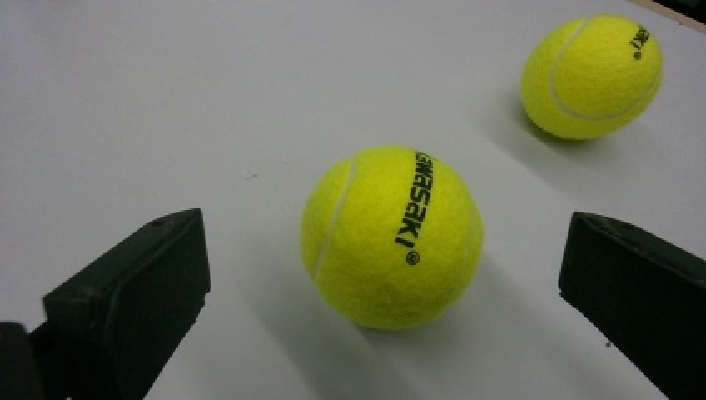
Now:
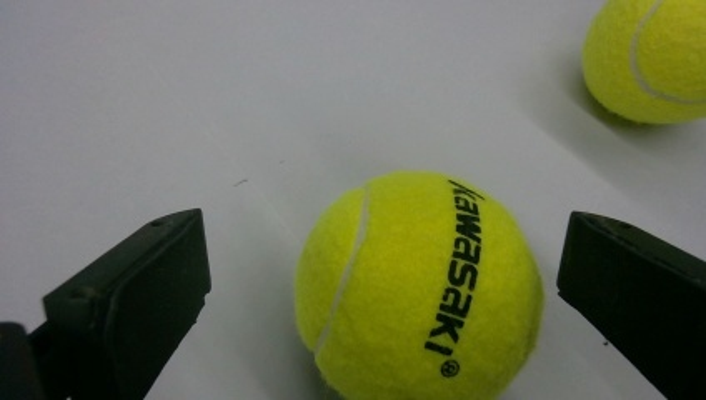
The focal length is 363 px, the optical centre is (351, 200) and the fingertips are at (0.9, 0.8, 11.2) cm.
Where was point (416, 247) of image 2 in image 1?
[388, 178]
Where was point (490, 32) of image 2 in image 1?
[450, 74]
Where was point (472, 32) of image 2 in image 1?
[436, 73]
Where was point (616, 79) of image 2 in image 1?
[543, 102]
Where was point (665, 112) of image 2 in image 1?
[580, 127]
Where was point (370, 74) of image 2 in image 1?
[356, 98]
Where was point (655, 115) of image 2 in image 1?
[573, 130]
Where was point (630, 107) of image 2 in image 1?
[555, 125]
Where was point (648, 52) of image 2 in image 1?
[560, 82]
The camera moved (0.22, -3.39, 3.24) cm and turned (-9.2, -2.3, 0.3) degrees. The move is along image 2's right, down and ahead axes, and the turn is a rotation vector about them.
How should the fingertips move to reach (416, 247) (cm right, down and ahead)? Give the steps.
In image 1: (388, 178)
Lens distortion: small
With the camera's turn undone = (388, 178) rotated by (9.2, 2.3, -0.3) degrees = (404, 118)
Shift in y = 118 - 247 = -129 px
Pixels from centre = 118 - 200 = -82 px
Depth = (focal length * move down - pixels from centre * move ahead) / shift = (363 * (-3.39) - (-82) * 3.24) / (-129) = (-1230.57 - (-265.68)) / (-129) = -964.89 / (-129) = 7.5 cm
Right of the camera = (x - centre x) * depth / focal length = (416 - 351) * 7.5 / 363 = 1.3 cm
Down from the camera = (y - centre y) * depth / focal length = (247 - 200) * 7.5 / 363 = 1.0 cm
Offset = (right, down, depth) - fingertips = (1.3, 1.0, 7.5) - (0.9, 0.8, 11.2) = (0.4, 0.2, -3.7) cm
Would closing now pinch that exact spot? maybe
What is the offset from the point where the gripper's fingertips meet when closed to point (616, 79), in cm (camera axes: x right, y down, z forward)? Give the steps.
In image 1: (543, 102)
Lens distortion: small
With the camera's turn undone = (543, 102) rotated by (9.2, 2.3, -0.3) degrees = (574, 32)
Shift in y = 32 - 79 = -47 px
Pixels from centre = 32 - 200 = -168 px
Depth = (focal length * move down - pixels from centre * move ahead) / shift = (363 * (-3.39) - (-168) * 3.24) / (-47) = (-1230.57 - (-544.32)) / (-47) = -686.25 / (-47) = 14.6 cm
Right of the camera: about 10.8 cm
Down from the camera: about -5.0 cm
Offset = (right, down, depth) - fingertips = (10.8, -5.0, 14.6) - (0.9, 0.8, 11.2) = (9.9, -5.8, 3.4) cm
Would closing now pinch that exact spot? no
